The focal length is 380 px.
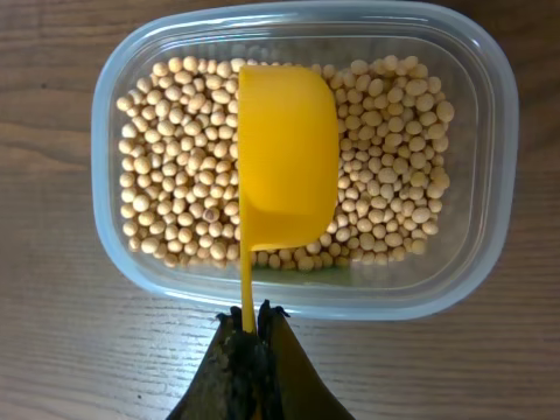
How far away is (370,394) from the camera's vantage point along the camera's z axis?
226 mm

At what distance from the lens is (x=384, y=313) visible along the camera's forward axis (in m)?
0.147

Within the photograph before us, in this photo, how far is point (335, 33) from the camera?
0.484ft

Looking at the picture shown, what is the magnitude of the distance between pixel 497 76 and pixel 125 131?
139mm

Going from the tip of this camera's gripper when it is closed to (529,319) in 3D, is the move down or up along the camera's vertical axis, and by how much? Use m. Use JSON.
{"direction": "down", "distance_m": 0.023}

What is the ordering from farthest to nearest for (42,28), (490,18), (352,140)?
(42,28) > (490,18) > (352,140)

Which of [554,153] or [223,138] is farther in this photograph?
[554,153]

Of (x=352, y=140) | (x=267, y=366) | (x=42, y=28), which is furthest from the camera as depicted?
(x=42, y=28)

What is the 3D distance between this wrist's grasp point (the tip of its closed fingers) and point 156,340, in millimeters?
165

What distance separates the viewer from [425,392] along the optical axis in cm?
22.2

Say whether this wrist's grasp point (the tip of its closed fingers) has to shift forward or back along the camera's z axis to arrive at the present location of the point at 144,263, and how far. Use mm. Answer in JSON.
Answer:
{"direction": "forward", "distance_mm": 62}

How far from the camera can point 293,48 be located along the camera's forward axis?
0.154m

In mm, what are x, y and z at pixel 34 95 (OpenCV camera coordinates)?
(-158, -74, 227)

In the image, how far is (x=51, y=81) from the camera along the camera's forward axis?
22.5 centimetres

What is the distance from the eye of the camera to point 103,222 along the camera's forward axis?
15.2 centimetres

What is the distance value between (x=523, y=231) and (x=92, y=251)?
24.9 cm

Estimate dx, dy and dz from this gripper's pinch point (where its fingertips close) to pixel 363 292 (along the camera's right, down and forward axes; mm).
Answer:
(43, -2, 60)

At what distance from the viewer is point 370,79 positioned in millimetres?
164

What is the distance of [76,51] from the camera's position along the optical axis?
0.221 m

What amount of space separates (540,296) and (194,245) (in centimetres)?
18.2

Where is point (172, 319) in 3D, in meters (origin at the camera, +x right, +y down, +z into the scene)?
(-0.068, 0.069, 0.234)

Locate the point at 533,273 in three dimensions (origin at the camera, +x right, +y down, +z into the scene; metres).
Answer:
(0.131, 0.033, 0.210)

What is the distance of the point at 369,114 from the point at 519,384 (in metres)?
0.169

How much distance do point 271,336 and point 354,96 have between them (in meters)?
0.122

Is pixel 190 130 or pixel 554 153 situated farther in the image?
pixel 554 153

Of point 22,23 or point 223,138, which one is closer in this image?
point 223,138

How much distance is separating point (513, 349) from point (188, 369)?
0.186m
